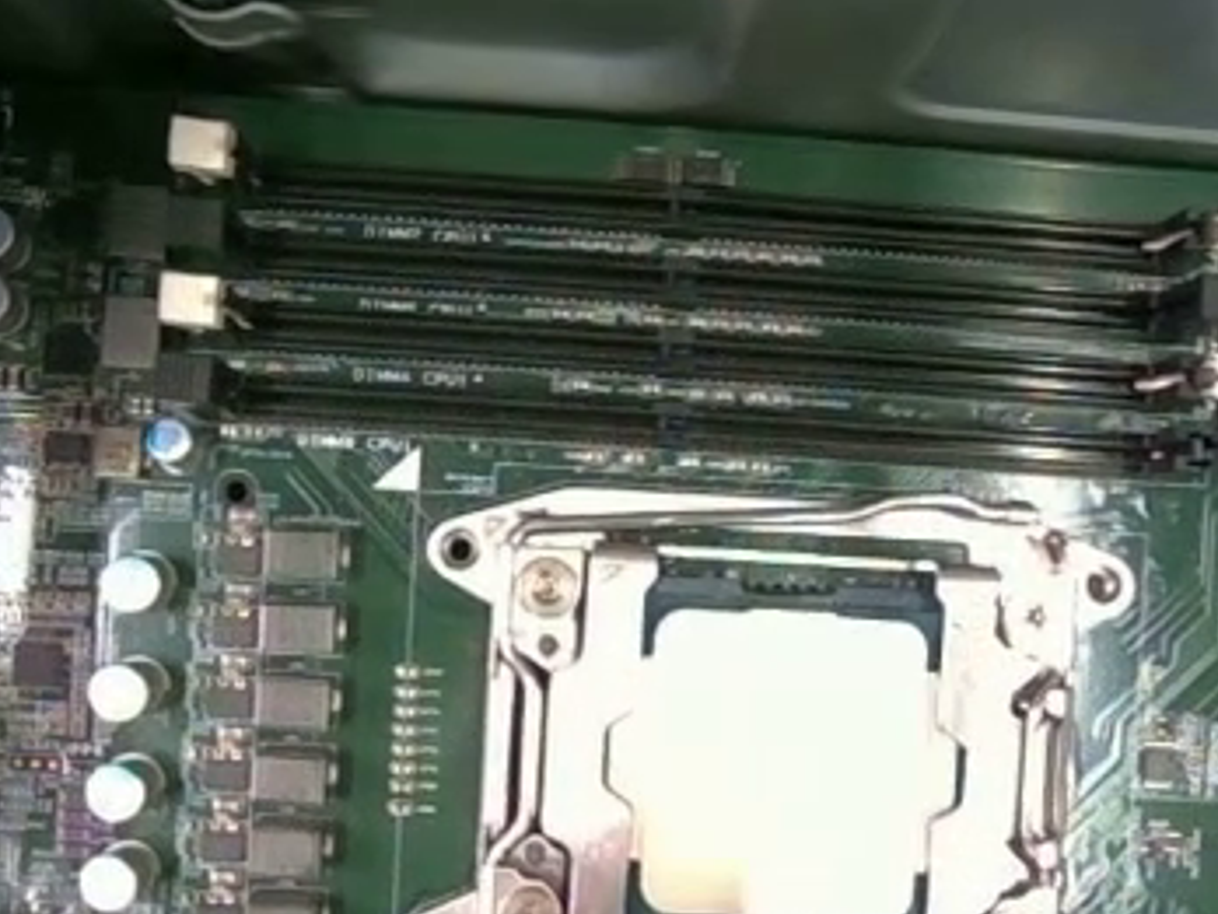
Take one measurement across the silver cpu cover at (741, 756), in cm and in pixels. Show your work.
Physical span ≈ 8.3 cm
Endpoints: (489, 746), (1069, 770)
Span in pixels = √((1069 - 489)² + (770 - 746)²) = 580 px
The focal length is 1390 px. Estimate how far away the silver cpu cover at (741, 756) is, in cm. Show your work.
Distance = focal length · physical span / span in pixels = 1390 · 8.3 / 580 = 19.9 cm
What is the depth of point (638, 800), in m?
0.19
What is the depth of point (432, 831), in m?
0.20
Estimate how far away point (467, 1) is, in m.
0.17
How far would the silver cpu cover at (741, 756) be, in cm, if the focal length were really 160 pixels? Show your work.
Distance = focal length · physical span / span in pixels = 160 · 8.3 / 580 = 2.3 cm
